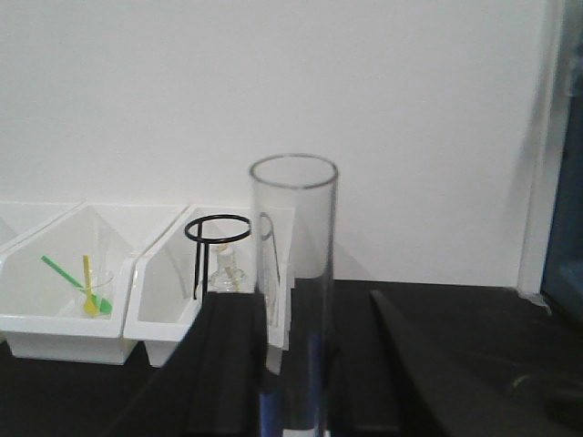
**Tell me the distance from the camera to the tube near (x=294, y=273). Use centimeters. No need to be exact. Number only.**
10

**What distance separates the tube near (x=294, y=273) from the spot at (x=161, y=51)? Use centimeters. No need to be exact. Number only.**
56

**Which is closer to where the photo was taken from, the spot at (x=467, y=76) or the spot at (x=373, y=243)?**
spot at (x=467, y=76)

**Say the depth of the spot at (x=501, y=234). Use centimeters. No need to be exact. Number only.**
62

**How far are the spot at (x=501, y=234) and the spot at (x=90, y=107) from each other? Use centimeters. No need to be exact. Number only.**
59

